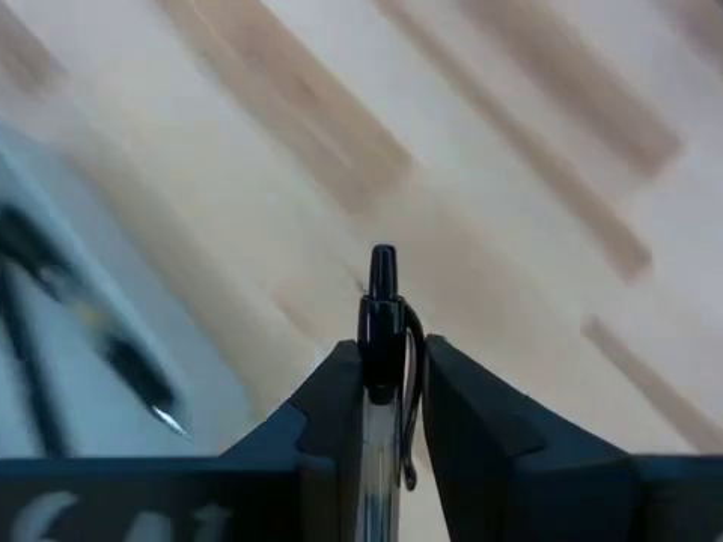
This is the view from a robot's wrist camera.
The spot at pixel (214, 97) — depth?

The distance from the camera to the spot at pixel (214, 97) is 0.209 m.

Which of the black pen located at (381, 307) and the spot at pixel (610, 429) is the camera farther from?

Between the black pen located at (381, 307) and the spot at pixel (610, 429), the one lying at greater depth is the spot at pixel (610, 429).

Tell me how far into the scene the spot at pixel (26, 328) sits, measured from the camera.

Along the camera's viewing axis, the spot at pixel (26, 328) is 0.212 m out.

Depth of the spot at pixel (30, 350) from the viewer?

The depth of the spot at pixel (30, 350) is 0.212 m.

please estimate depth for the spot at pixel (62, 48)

The image puts the spot at pixel (62, 48) at a depth of 0.214 m.

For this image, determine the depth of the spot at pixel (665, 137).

From where the picture was taken, the spot at pixel (665, 137) is about 0.198 m away.

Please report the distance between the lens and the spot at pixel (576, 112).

Judging by eye, the spot at pixel (576, 112) is 0.200 m from the camera.

